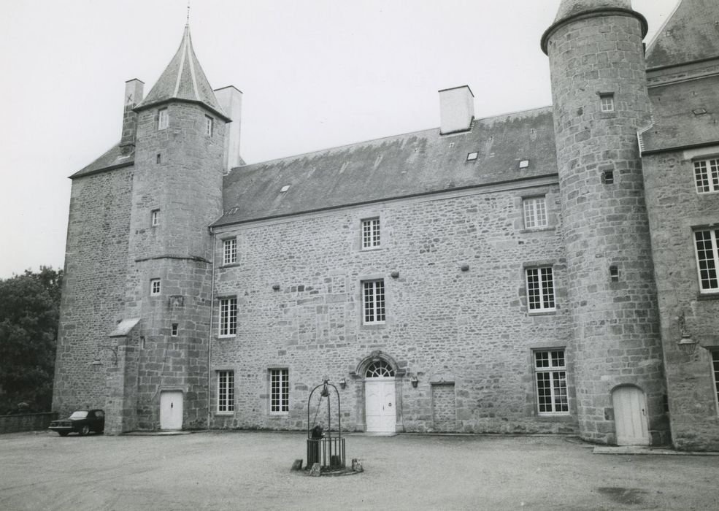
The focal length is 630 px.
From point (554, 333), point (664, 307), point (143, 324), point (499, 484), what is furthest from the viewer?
point (143, 324)

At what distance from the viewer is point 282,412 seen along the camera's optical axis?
2128 cm

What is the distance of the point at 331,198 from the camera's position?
22.3 m

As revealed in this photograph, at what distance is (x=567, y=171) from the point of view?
17.2 m

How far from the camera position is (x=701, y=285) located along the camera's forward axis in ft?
47.0

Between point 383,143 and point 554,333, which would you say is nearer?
point 554,333

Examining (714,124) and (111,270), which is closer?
(714,124)

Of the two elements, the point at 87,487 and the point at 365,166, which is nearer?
the point at 87,487

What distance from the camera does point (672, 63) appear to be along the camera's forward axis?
62.0 feet

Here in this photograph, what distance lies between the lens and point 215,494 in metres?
10.3

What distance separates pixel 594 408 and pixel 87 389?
1847 cm

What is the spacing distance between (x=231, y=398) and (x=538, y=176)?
12.9 meters

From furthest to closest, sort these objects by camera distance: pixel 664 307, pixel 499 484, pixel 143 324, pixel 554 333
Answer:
pixel 143 324 → pixel 554 333 → pixel 664 307 → pixel 499 484

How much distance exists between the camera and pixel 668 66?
62.0ft

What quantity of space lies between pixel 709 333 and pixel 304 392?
12230 millimetres

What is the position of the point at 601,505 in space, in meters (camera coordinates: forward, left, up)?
(9.09, -3.49, -3.61)

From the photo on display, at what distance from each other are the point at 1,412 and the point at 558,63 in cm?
3143

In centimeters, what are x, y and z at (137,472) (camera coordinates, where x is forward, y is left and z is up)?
(1282, 452, -443)

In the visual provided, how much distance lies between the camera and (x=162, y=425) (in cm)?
2141

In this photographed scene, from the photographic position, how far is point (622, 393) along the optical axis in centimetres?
1529

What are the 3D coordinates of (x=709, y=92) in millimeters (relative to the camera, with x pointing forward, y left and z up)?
(16812, -9345, 4361)

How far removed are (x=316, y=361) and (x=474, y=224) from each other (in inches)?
271

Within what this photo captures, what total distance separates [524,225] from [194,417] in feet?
42.4
